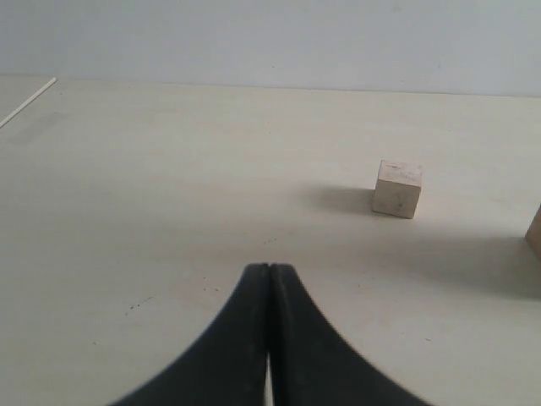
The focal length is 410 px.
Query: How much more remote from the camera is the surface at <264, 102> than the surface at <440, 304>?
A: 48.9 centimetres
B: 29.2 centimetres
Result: B
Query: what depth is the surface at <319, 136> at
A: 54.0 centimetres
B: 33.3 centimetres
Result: A
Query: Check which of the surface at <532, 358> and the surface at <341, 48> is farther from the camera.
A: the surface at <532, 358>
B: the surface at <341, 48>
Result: B
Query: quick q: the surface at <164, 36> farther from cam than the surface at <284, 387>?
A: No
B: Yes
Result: B
